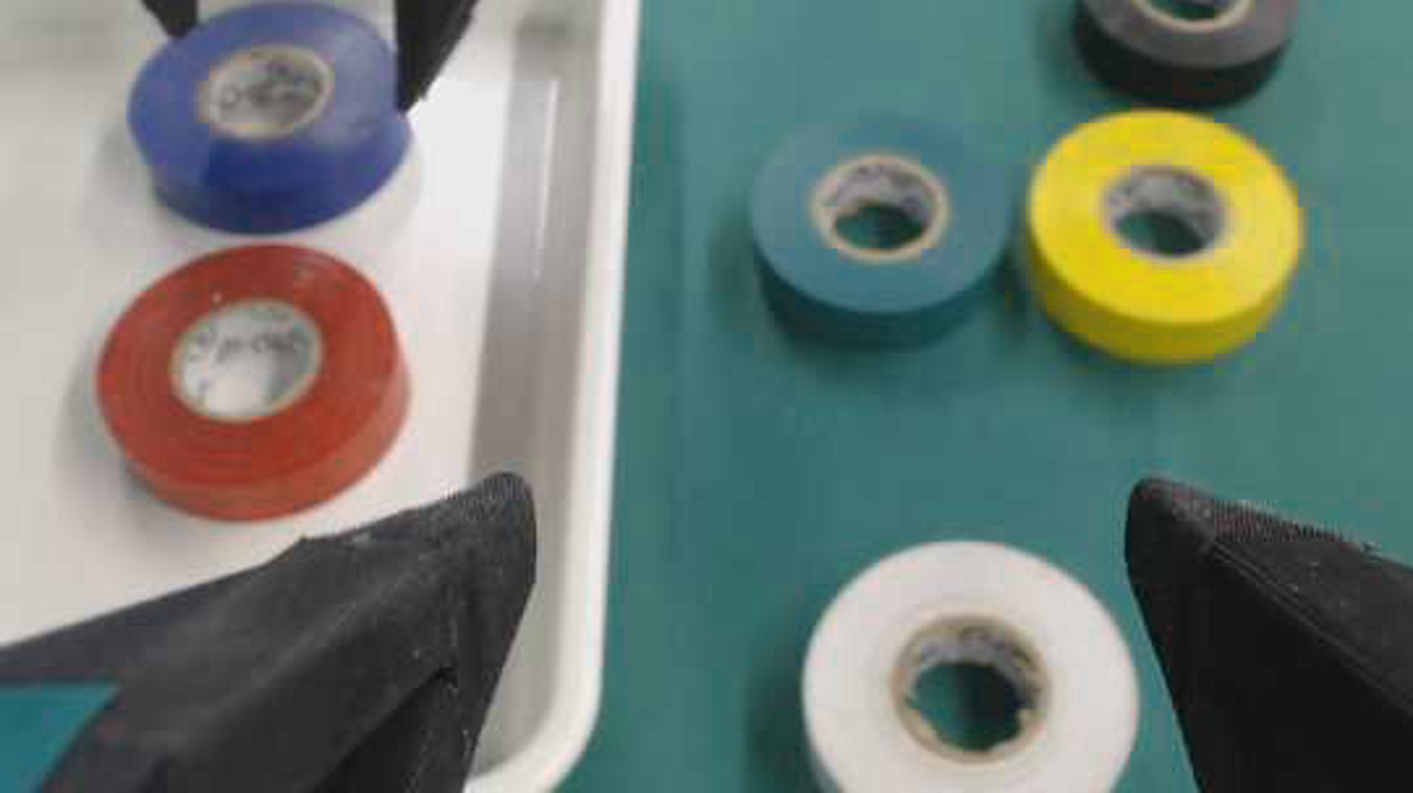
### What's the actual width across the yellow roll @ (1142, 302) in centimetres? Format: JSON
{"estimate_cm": 7.4}

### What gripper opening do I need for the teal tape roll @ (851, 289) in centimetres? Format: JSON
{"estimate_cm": 6.9}

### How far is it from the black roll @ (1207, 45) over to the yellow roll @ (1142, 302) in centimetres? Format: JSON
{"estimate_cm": 10.1}

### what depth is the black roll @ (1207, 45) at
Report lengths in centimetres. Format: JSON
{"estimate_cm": 50.1}

